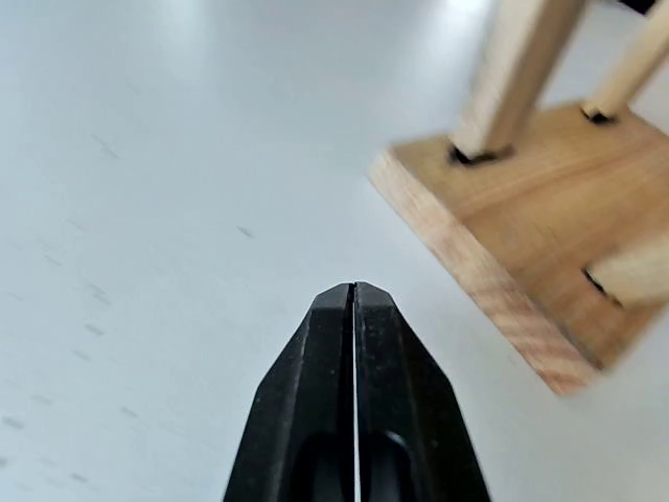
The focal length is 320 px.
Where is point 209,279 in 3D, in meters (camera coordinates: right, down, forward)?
(-0.055, 0.003, 0.129)

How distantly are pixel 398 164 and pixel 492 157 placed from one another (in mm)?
64

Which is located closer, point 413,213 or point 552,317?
point 552,317

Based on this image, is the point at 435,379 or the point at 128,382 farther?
the point at 128,382

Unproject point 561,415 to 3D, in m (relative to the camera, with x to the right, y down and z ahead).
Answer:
(0.087, 0.058, 0.127)

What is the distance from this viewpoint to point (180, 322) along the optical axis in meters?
0.118

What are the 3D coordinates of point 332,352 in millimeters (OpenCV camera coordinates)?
(-3, 17, 65)

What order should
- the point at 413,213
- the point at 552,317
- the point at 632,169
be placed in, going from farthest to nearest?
1. the point at 632,169
2. the point at 413,213
3. the point at 552,317

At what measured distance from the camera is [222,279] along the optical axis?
0.425ft

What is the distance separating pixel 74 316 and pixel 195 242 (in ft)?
0.160

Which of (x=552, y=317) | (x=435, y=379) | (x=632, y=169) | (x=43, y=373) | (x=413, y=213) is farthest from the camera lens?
(x=632, y=169)

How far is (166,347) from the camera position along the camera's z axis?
112mm

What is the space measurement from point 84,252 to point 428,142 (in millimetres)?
177

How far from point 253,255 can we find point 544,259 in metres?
0.135

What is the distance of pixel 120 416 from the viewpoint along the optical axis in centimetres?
9.8

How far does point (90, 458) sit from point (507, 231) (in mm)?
183

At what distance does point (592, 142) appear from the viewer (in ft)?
0.758

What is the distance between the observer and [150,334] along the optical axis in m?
0.113

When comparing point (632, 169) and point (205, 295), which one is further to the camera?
point (632, 169)

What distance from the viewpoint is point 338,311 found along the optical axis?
7.6 cm

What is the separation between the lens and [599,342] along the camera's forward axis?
13.1 centimetres

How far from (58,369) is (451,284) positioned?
15.6cm

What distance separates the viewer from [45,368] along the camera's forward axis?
0.101 metres
